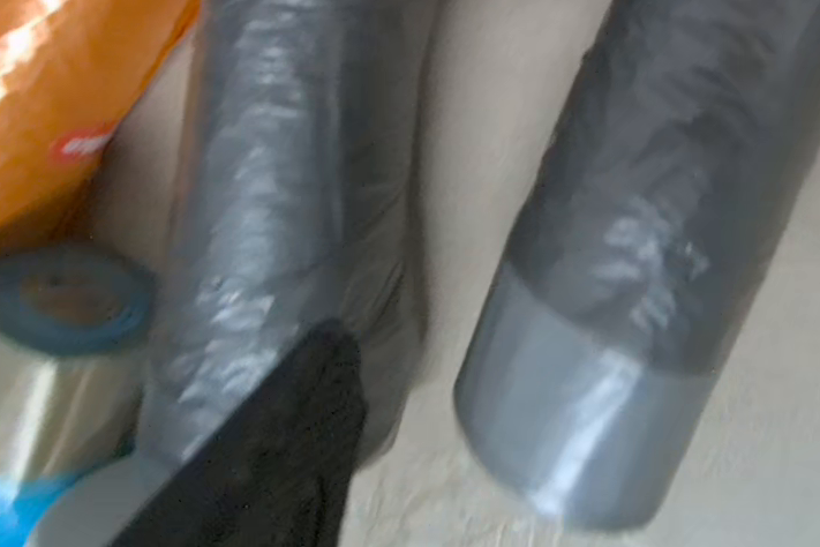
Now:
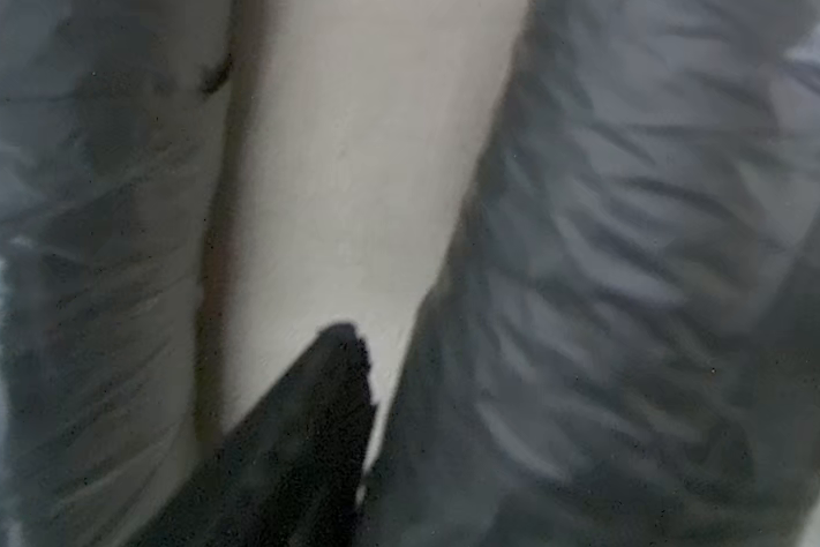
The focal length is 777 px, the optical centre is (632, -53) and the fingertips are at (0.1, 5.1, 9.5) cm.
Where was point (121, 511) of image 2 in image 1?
[382, 212]
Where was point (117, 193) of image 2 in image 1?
[397, 7]
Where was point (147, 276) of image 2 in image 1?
[403, 67]
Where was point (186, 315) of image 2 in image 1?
[412, 108]
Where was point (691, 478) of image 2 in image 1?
[755, 120]
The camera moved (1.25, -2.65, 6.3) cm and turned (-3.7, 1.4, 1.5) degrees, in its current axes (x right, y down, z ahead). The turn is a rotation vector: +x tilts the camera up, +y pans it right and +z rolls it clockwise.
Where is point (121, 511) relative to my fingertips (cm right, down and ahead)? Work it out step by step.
Match in image 1: (382, 212)
Lens distortion: small
Corrected for the turn = (382, 212) rotated by (3.7, -1.4, -1.5) degrees = (372, 166)
Parallax in y = 166 − 511 = -345 px
Pixels from centre = 166 − (-53) = 219 px
Depth = (focal length × move down − pixels from centre × move ahead) ÷ parallax = (777 × (-2.65) − 219 × 6.3) ÷ (-345) = (-2059.05 − 1379.7) ÷ (-345) = -3438.75 ÷ (-345) = 10.0 cm
Right of the camera ≈ -6.6 cm
Down from the camera ≈ 6.8 cm
From the fingertips = (right, down, depth) − fingertips = (-6.6, 6.8, 10.0) − (0.1, 5.1, 9.5) = (-6.7, 1.7, 0.5) cm
Is that point where the fingertips would close? no
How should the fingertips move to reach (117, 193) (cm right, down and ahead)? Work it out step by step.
Match in image 1: (397, 7)
Lens distortion: small
Corrected for the turn = (397, 7) rotated by (3.7, -1.4, -1.5) degrees = (378, -37)
Parallax in x = 378 − 117 = 261 px
Pixels from centre = 378 − 632 = -254 px
Depth = (focal length × move right − pixels from centre × move ahead) ÷ parallax = (777 × 1.25 − (-254) × 6.3) ÷ 261 = (971.25 − (-1600.2)) ÷ 261 = 2571.45 ÷ 261 = 9.9 cm
Right of the camera ≈ -6.5 cm
Down from the camera ≈ 2.9 cm
From the fingertips = (right, down, depth) − fingertips = (-6.5, 2.9, 9.9) − (0.1, 5.1, 9.5) = (-6.6, -2.2, 0.4) cm
Is that point where the fingertips would close? no
